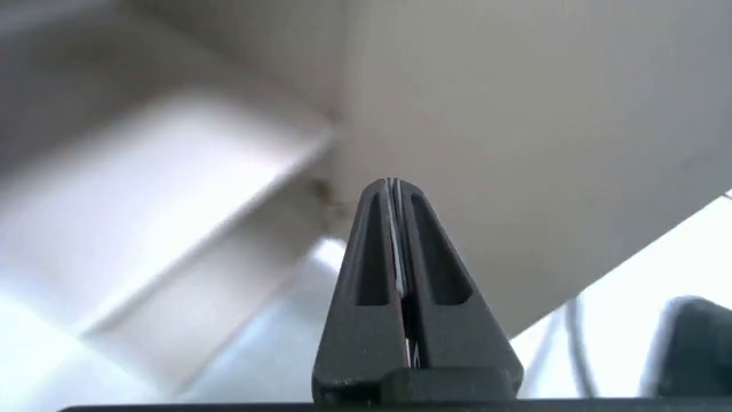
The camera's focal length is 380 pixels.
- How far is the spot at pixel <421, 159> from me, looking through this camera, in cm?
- Looks like 42.2 cm.
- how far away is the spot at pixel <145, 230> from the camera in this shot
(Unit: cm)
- It's about 36.5 cm away.
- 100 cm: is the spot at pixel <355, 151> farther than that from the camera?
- No.
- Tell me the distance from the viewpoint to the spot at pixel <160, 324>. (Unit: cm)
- Roughly 53.9 cm.
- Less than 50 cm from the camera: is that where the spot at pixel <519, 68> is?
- Yes.
